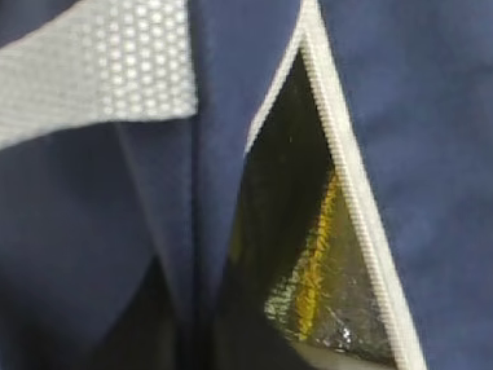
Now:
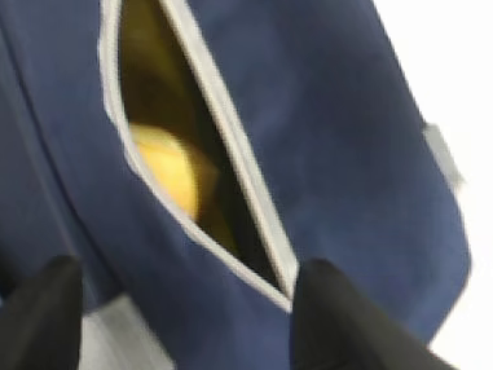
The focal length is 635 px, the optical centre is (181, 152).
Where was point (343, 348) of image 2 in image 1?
on the gripper
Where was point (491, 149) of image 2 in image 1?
out of view
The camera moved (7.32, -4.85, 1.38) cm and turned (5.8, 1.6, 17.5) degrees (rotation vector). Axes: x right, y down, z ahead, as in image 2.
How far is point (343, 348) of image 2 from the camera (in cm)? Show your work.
Match in image 1: it moves with the camera, so can't triangulate
Estimated depth ≈ 8.9 cm
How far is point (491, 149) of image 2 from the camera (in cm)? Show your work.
Match in image 1: out of view, so can't triangulate
Estimated depth ≈ 45.7 cm
